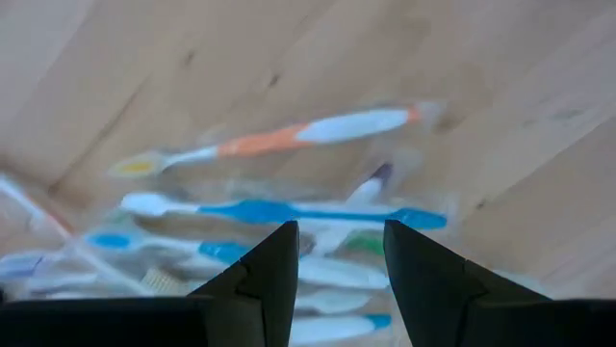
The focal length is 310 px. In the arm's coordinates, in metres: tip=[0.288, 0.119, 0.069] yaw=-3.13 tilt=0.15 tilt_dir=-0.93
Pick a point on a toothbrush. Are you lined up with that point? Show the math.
Toothbrush: at (337, 129)
Where the gripper would land: (339, 179)
Gap right in the image ~ -0.002 m
Gap up in the image ~ 0.029 m
Image right, in the arm's axes = (cos(yaw), sin(yaw)) = (cos(-3.13), sin(-3.13)) = (-1.000, -0.012)
Image up, in the arm's axes = (-sin(yaw), cos(yaw)) = (0.012, -1.000)
Move = gap right * image right + gap up * image up = -0.002 * (-1.000, -0.012) + 0.029 * (0.012, -1.000) = (0.002, -0.029) m
Target = tip + move = (0.288, 0.119) + (0.002, -0.029) = (0.290, 0.090) m
Length of the move = sqrt(0.002**2 + (-0.029)**2) = 0.029 m
Lined up (within 0.02 m)? 0.029 >= 0.02, so no
